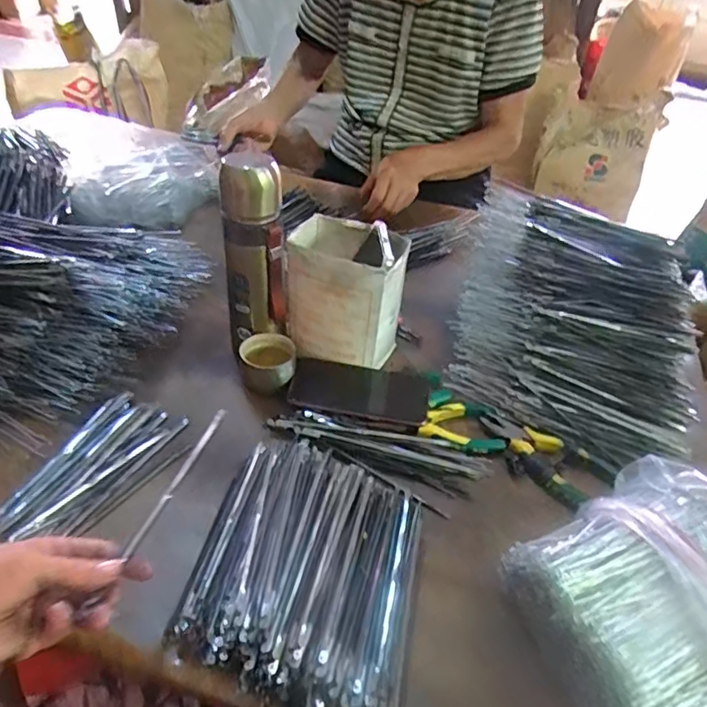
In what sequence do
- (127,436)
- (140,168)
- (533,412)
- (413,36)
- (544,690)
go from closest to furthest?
(544,690) < (127,436) < (533,412) < (140,168) < (413,36)

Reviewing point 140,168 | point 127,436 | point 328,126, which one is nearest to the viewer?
point 127,436

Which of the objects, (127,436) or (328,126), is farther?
(328,126)

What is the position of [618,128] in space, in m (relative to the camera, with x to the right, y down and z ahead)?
(0.992, -0.840, 2.070)

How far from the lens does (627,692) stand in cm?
35.7

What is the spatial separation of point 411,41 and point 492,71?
0.526 ft

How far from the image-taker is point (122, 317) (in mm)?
613

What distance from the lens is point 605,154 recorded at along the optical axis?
2075 millimetres

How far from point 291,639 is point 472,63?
0.99m

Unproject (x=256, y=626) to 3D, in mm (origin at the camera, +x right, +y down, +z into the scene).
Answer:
(-69, 194, 395)

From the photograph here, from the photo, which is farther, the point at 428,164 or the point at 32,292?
the point at 428,164

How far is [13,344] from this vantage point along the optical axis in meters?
0.56

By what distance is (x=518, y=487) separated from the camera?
568mm

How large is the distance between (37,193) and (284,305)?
1.606ft

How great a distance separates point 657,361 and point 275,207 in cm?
46.0

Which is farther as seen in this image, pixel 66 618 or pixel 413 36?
pixel 413 36

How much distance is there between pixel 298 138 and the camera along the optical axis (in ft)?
4.81

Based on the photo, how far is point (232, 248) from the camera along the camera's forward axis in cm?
58.7

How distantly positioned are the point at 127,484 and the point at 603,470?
0.48 m

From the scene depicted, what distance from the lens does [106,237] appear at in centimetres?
65.6

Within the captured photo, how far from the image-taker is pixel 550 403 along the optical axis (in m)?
0.61

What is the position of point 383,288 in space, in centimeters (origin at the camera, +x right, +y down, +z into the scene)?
(3.1, -6.8, 58.1)

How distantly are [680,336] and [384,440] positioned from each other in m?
0.36
